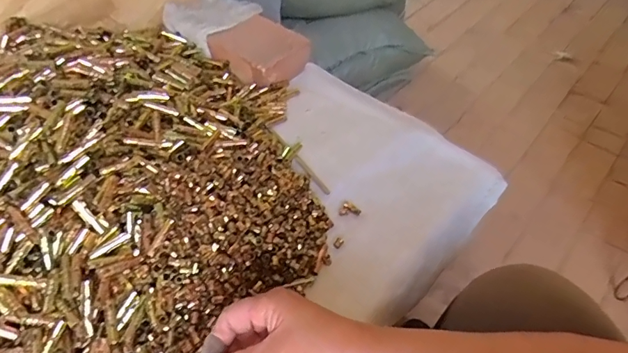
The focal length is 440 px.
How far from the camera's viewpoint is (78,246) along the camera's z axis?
0.422 meters

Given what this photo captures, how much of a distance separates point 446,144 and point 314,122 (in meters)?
0.192

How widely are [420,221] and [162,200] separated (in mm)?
298

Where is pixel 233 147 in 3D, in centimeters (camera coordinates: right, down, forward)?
(-9.9, -3.6, 54.6)

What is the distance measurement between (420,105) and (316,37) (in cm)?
65.6

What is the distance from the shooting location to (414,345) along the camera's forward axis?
0.336 m

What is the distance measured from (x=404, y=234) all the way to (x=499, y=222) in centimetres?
78.4

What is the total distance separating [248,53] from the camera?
2.147ft

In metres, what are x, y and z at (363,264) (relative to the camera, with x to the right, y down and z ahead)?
(0.056, 0.099, 0.498)

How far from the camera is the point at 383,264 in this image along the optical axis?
0.501 meters

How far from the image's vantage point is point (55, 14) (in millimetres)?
581

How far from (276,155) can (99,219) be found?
0.220 m

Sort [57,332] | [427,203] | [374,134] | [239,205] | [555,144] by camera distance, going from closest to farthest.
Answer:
[57,332] < [239,205] < [427,203] < [374,134] < [555,144]

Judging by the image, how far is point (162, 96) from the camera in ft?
1.706

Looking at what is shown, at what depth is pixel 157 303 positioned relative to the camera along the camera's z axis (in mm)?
420

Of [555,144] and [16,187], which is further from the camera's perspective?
[555,144]

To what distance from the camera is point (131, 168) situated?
0.456 metres

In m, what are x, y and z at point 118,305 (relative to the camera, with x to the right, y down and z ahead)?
(-0.183, 0.121, 0.413)

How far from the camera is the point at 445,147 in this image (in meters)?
0.623

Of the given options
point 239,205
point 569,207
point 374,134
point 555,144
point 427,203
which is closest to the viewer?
point 239,205

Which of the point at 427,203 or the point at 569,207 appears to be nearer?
the point at 427,203

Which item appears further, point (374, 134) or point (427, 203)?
point (374, 134)

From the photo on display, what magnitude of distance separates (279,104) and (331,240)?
233 millimetres
